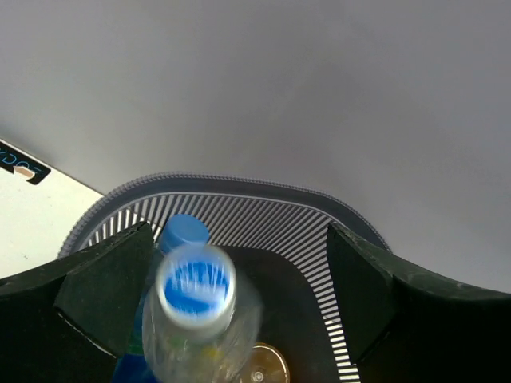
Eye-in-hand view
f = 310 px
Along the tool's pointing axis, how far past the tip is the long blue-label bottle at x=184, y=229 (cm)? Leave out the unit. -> 3.5
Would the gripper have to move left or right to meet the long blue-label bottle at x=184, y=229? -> left
